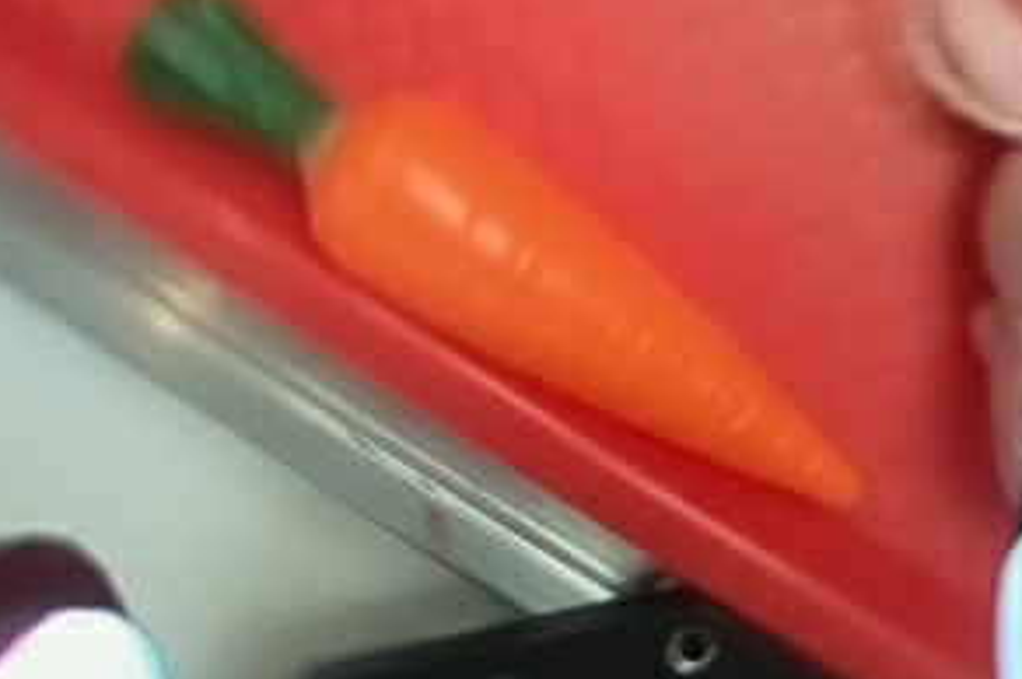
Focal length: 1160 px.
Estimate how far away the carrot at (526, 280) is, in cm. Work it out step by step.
Actual size ≈ 12.8 cm
Opposite edges: (152, 13), (841, 505)
Size in the image = √((841 - 152)² + (505 - 13)²) = 847 px
Depth = focal length × actual size / size in the image = 1160 × 12.8 / 847 = 17.5 cm
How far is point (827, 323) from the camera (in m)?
0.186
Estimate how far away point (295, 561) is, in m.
0.192
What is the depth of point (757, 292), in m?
0.186
